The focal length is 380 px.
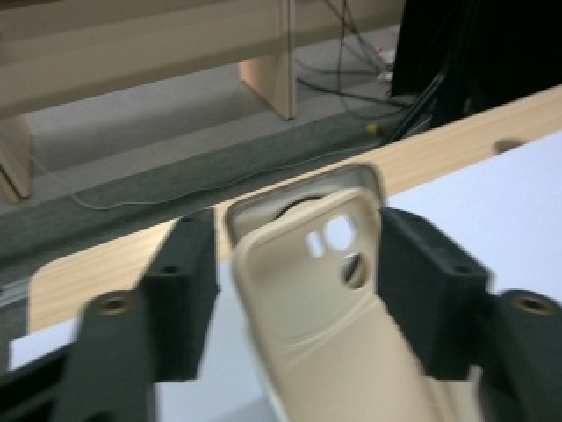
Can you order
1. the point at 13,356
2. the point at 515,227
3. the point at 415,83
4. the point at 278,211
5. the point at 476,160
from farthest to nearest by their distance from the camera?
the point at 415,83 > the point at 476,160 > the point at 515,227 > the point at 13,356 > the point at 278,211

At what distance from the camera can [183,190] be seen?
1499mm

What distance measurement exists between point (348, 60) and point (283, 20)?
83.4 cm

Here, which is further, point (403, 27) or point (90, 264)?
point (403, 27)

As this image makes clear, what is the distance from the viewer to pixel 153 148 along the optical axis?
1732 mm

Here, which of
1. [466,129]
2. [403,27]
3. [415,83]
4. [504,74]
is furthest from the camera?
[415,83]

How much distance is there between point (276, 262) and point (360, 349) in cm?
6.4

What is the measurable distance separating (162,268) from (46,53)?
1.50 m

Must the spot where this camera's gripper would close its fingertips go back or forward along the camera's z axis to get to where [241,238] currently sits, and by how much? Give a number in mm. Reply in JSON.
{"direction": "forward", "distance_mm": 53}

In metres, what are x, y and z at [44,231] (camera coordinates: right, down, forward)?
(-0.878, 0.075, 1.375)

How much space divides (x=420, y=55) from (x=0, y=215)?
1.75 m

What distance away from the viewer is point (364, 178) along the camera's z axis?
18.5 cm

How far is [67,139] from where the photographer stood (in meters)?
1.83

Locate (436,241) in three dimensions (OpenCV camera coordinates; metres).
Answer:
(0.034, 0.007, 0.084)

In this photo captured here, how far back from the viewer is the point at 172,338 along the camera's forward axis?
7.4 cm

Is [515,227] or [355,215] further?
[515,227]

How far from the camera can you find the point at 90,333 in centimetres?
5.9

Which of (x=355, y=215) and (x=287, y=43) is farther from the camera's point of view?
(x=287, y=43)

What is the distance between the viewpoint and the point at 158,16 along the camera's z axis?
132.9cm

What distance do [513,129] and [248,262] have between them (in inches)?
19.04

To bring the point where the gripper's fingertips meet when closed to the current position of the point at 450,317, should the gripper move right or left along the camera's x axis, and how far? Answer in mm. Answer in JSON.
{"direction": "right", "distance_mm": 27}

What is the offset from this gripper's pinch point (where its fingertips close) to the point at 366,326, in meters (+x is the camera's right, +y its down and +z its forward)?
(0.037, 0.050, 0.077)

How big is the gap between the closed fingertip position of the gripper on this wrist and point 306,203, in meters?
0.07

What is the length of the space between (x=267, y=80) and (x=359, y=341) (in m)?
1.82

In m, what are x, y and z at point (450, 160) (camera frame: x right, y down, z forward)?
(0.201, -0.060, 0.461)

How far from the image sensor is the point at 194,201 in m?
1.45

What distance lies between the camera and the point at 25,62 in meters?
1.24
